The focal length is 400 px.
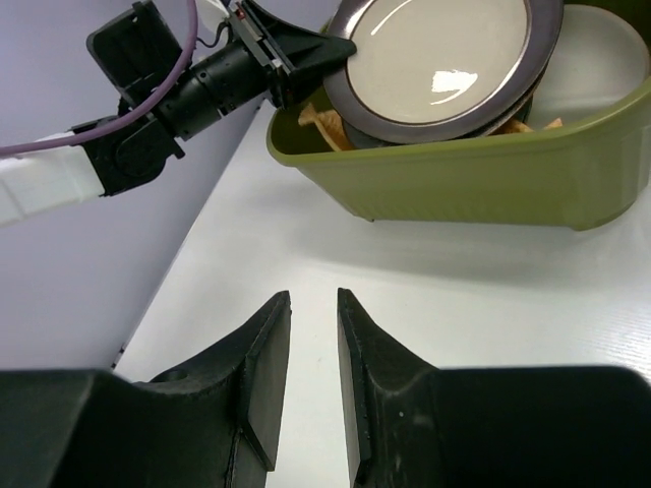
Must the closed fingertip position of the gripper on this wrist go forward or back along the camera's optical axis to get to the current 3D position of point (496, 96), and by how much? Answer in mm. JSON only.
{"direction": "forward", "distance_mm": 183}

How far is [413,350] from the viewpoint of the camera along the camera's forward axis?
41.8 cm

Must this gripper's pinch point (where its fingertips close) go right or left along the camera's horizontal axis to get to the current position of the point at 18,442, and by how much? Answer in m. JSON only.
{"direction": "left", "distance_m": 0.018}

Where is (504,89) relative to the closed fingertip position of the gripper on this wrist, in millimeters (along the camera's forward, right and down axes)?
(181, 151, -149)

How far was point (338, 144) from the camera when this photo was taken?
467mm

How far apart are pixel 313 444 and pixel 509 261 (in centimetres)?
28.1

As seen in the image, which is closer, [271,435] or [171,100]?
[271,435]

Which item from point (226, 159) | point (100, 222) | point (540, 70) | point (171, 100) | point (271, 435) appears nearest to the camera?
point (271, 435)

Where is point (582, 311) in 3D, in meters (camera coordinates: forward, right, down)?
(0.349, 0.223, 0.057)

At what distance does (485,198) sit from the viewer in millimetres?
384

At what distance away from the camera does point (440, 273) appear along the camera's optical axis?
444 mm

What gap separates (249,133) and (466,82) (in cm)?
59.8

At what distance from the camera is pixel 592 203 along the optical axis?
34.1 centimetres

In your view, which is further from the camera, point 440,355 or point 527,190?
point 440,355

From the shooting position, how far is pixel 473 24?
36.5cm

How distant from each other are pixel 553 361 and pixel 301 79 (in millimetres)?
351

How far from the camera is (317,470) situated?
41.2 centimetres

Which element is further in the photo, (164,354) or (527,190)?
(164,354)

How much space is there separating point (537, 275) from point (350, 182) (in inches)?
8.23

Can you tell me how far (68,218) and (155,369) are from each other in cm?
30.8

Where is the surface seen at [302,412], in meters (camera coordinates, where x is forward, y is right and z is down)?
(0.456, -0.028, 0.189)

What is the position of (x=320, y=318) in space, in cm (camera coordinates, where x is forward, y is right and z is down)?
(50.8, -0.8, 9.1)

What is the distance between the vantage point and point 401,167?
37.1 cm

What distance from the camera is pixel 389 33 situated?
41.5 centimetres

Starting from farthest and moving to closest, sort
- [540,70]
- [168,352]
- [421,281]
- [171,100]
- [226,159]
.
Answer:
[226,159], [168,352], [421,281], [171,100], [540,70]

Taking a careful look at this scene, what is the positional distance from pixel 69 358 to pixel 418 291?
2.138ft

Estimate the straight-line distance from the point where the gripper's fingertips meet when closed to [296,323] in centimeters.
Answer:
38.8
